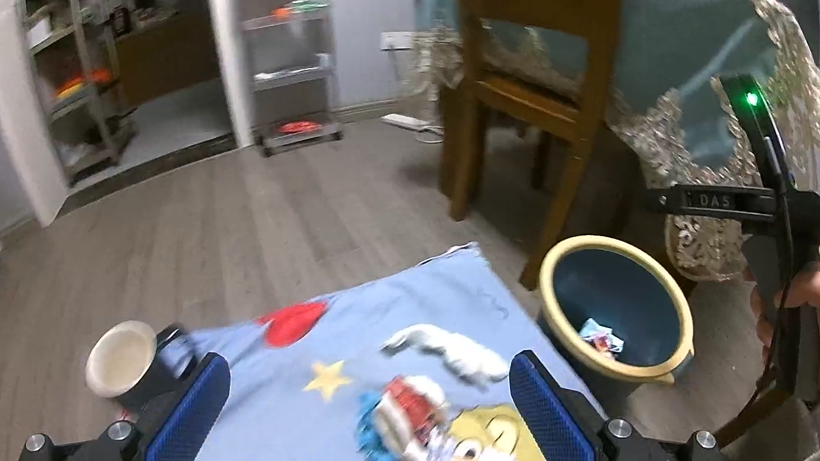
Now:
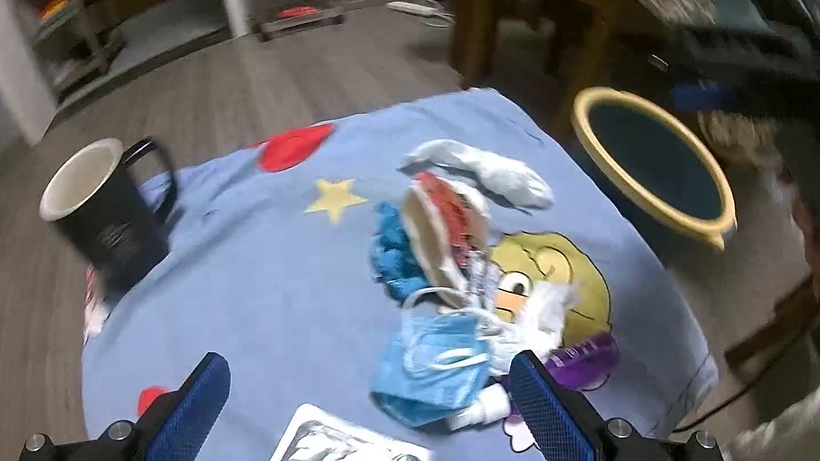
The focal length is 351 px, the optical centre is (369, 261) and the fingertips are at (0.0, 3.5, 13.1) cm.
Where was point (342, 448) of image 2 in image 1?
out of view
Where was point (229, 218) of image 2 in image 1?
[242, 390]
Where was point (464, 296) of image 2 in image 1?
out of view
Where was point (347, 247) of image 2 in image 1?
[337, 423]
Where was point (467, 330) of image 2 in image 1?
out of view
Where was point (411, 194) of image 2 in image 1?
[381, 408]
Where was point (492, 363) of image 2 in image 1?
out of view
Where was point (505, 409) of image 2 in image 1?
out of view
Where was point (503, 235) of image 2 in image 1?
[461, 410]
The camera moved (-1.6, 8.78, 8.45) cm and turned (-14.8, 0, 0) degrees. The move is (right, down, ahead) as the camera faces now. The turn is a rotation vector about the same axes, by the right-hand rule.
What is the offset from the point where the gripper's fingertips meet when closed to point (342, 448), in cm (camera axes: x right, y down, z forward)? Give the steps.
In image 1: out of view, so can't triangulate
Estimated depth ≈ 18.8 cm
Right of the camera ≈ -1.6 cm
Down from the camera ≈ 11.2 cm
From the fingertips = (right, down, depth) - fingertips = (-1.6, 11.2, 18.8) - (0.0, 3.5, 13.1) = (-1.6, 7.7, 5.7) cm
Between the fingers? no
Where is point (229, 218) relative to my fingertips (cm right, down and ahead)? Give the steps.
In image 1: (242, 390)
Lens distortion: too large to triangulate
Estimated depth ≈ 29.7 cm
Right of the camera ≈ -12.6 cm
Down from the camera ≈ -3.9 cm
From the fingertips = (right, down, depth) - fingertips = (-12.6, -3.9, 29.7) - (0.0, 3.5, 13.1) = (-12.6, -7.4, 16.6) cm
Between the fingers? no
